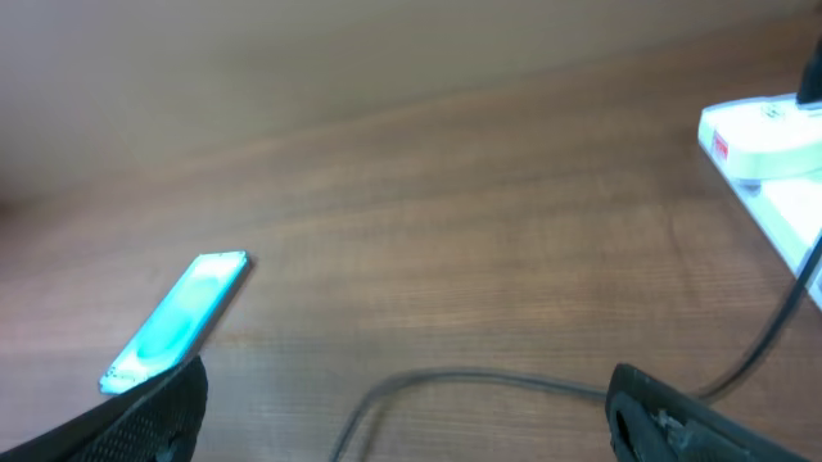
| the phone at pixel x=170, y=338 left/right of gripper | left |
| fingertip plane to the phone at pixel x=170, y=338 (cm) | 20 |
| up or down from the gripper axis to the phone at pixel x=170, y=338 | down |
